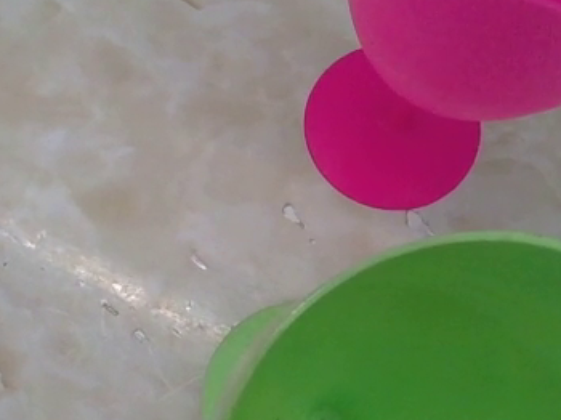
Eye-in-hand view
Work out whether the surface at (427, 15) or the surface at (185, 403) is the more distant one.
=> the surface at (185, 403)
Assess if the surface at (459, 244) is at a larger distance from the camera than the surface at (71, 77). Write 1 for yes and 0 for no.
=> 0
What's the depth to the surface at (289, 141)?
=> 27.8 cm
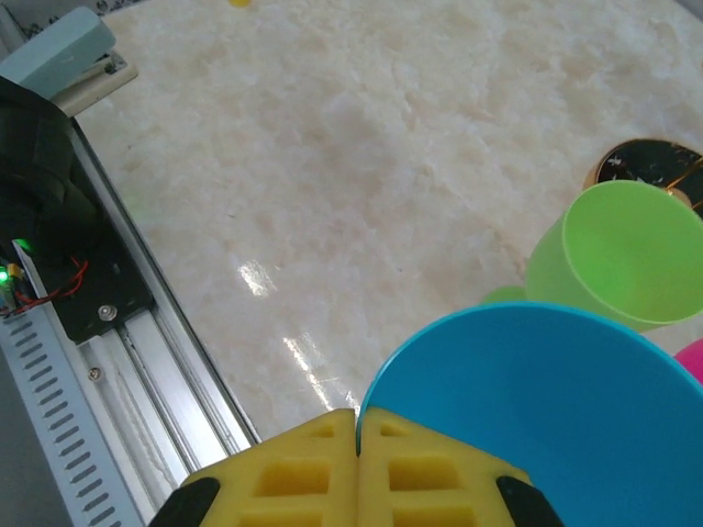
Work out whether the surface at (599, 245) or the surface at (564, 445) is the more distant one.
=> the surface at (599, 245)
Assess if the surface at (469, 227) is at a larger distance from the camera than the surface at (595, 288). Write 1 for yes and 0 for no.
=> 1
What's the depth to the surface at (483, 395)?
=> 12.4 cm
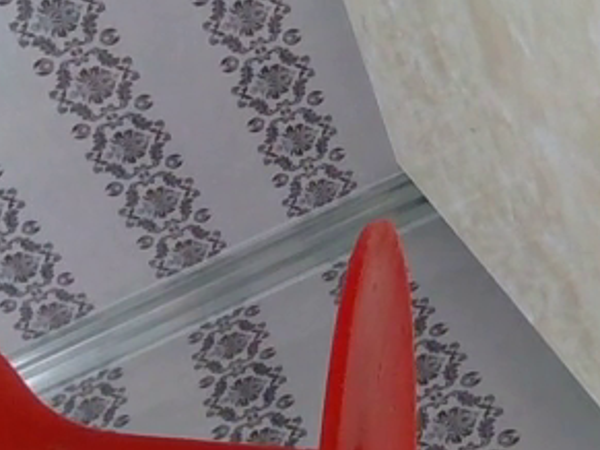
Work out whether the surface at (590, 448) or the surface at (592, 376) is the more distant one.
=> the surface at (590, 448)
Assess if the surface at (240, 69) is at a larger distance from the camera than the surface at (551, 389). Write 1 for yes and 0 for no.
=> 1
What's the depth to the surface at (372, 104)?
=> 71.7 cm
